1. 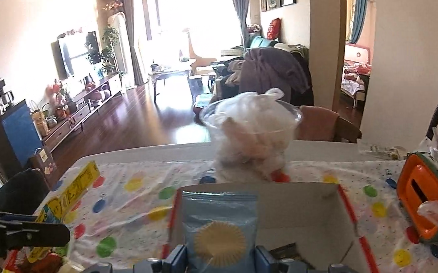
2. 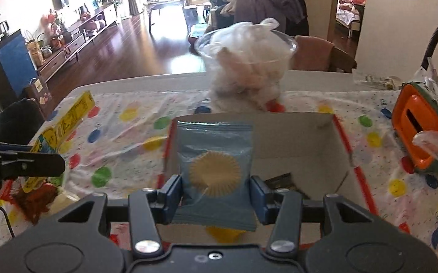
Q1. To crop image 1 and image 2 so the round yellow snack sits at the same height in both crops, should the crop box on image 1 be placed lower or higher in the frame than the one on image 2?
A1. Lower

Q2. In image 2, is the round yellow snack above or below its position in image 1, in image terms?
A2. Above

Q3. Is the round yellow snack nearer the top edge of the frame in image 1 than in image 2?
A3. No

